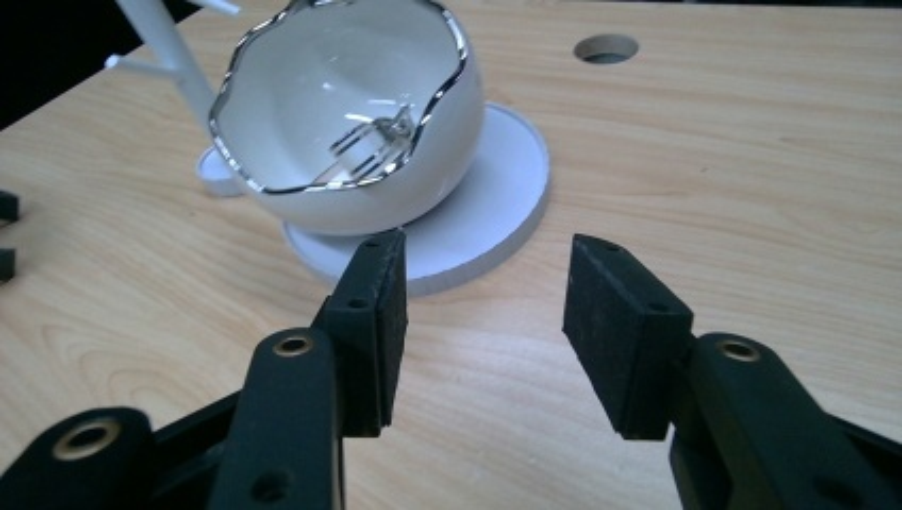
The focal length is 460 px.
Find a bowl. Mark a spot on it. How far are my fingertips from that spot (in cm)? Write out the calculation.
Where the fingertips would meet: at (486, 281), depth ≈ 11.2 cm
Bowl: at (345, 111), depth ≈ 28.4 cm
Ahead = object depth − fingertip depth = 28.4 − 11.2 = 17.2 cm
Right of the fingertips ≈ -7.3 cm
Down from the fingertips ≈ -9.5 cm
Distance = √(ahead² + right² + down²) = √(17.2² + (-7.3)² + (-9.5)²) = 21.0 cm
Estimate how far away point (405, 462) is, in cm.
19.0
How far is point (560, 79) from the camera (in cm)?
35.1
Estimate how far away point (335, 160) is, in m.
0.283
